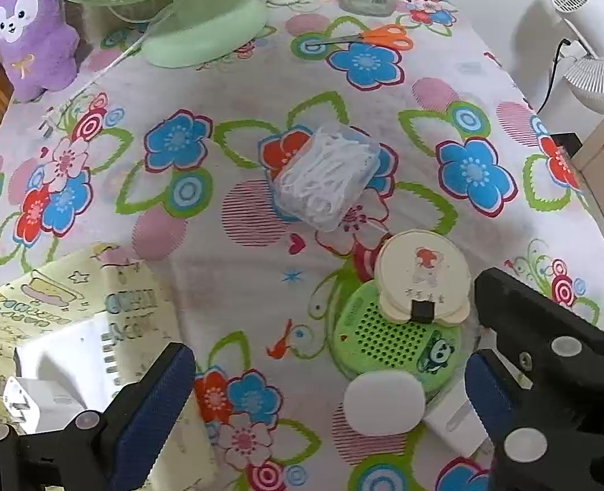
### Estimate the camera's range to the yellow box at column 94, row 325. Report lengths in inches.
The camera is 10.1 inches from the yellow box at column 94, row 325.

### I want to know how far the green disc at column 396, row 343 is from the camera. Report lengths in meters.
I'd estimate 0.239 meters.

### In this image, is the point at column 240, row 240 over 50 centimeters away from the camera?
no

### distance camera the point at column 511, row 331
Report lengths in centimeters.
Maybe 7.6 centimeters.

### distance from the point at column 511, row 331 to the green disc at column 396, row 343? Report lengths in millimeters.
Close to 171 millimeters.

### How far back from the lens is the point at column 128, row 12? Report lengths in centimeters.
Roughly 41.3 centimeters.

